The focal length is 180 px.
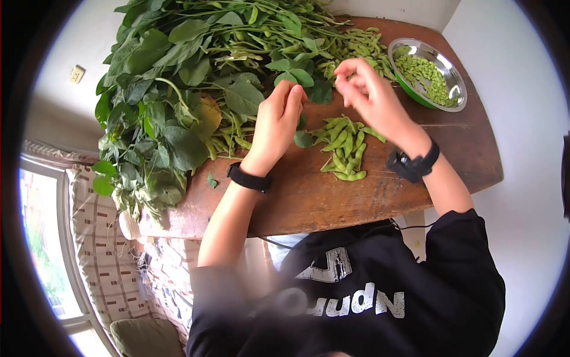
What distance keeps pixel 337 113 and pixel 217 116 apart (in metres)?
0.238

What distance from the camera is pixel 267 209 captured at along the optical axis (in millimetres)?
330

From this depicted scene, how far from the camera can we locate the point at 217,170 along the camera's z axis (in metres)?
0.355

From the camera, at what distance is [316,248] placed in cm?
42.5

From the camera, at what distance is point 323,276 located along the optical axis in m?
0.269

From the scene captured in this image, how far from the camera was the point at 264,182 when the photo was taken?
33.6 centimetres

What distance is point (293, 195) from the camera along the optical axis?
0.332 m

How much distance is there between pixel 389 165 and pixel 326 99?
7.10 inches

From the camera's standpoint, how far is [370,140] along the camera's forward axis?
0.332 meters

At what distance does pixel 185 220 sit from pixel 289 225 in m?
0.241

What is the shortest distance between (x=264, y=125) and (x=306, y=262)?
1.132 ft

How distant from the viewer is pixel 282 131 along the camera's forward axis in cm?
23.9

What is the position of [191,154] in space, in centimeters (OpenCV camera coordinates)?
(-19.2, -4.2, 28.9)

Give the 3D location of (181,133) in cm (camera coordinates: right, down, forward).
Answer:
(-20.1, -7.7, 26.3)

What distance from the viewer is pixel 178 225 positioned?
13.66 inches

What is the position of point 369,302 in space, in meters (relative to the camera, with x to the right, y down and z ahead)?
(0.086, 0.150, 0.170)

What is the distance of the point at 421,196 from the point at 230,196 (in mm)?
354
